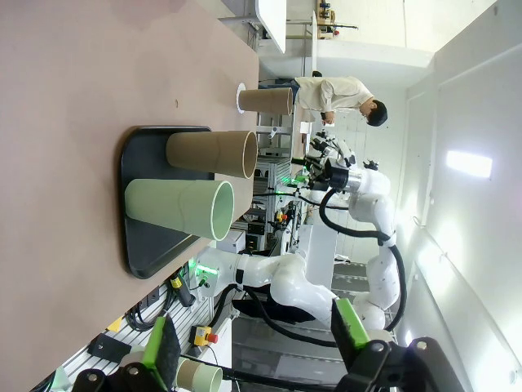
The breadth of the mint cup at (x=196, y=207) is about 7.1 centimetres.
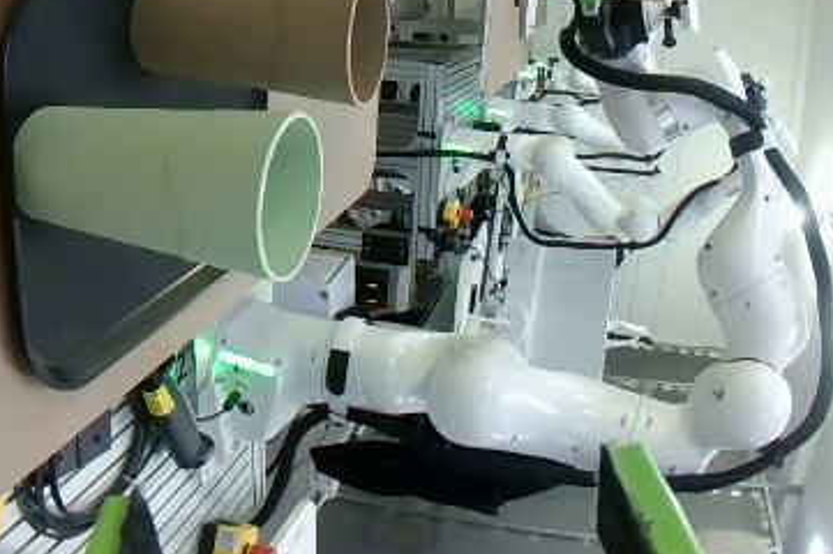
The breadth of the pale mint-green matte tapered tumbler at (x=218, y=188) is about 7.0 centimetres.
